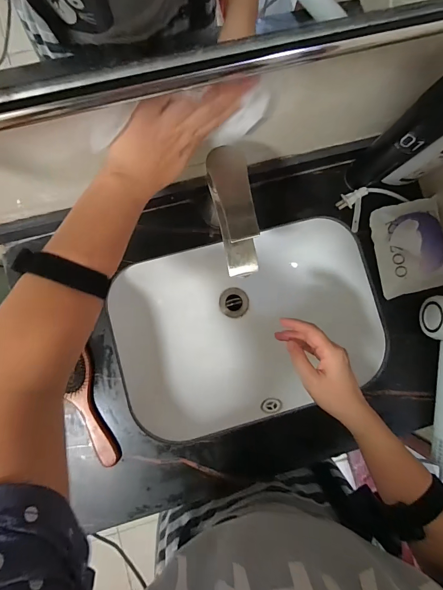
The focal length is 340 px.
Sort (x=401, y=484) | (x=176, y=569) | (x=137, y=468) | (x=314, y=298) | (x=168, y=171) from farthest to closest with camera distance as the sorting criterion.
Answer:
(x=314, y=298)
(x=137, y=468)
(x=401, y=484)
(x=168, y=171)
(x=176, y=569)

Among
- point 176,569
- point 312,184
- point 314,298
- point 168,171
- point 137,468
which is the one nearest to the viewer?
point 176,569

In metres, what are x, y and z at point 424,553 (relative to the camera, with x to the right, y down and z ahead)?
(0.222, 0.282, 0.391)

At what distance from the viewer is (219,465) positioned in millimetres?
537

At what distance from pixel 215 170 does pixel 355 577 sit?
0.409m

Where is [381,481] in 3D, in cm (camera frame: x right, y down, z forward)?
(18.7, 21.7, 41.1)

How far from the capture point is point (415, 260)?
0.532 metres

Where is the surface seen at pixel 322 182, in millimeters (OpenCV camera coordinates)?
(176, -197, 582)

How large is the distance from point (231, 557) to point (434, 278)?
18.93 inches

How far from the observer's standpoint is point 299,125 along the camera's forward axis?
1.908 ft

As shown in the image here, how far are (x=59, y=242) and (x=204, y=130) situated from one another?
18.0 cm

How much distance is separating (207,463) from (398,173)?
0.550m

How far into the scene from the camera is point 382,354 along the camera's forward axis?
0.579 meters

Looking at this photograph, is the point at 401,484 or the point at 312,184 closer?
the point at 401,484

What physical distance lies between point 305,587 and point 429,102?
0.491 meters

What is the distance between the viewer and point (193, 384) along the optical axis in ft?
2.180

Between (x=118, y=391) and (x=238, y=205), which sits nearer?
(x=238, y=205)

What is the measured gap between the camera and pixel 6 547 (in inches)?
7.46

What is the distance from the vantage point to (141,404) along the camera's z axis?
1.982 feet

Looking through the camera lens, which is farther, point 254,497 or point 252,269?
point 254,497

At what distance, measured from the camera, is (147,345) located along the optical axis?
633 mm

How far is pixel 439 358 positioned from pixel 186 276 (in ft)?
1.503

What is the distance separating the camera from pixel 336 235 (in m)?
0.618
